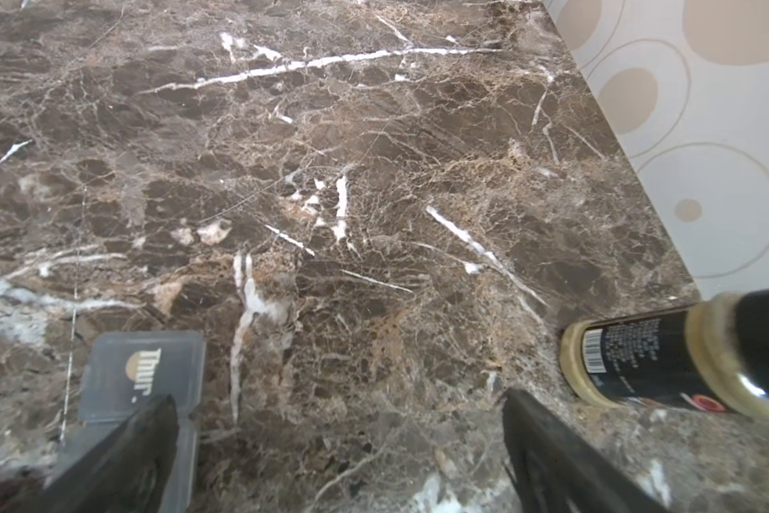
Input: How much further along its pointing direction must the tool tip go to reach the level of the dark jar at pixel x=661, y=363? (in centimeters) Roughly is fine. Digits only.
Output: 3
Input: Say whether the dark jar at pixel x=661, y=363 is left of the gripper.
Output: no
